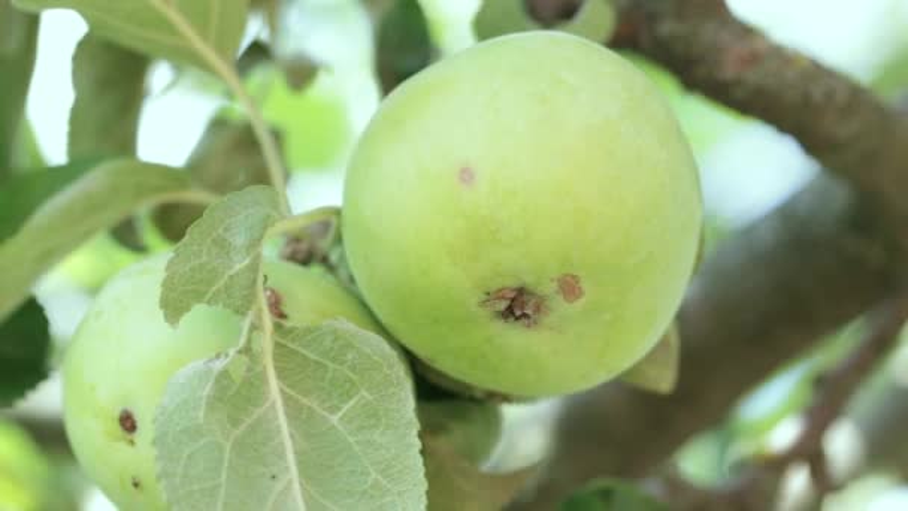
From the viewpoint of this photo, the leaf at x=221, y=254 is thirteen inches away.
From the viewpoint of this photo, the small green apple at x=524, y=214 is twelve inches away.
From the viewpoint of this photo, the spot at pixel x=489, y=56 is thirteen inches away.
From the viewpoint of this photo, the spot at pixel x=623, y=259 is thirteen inches away.
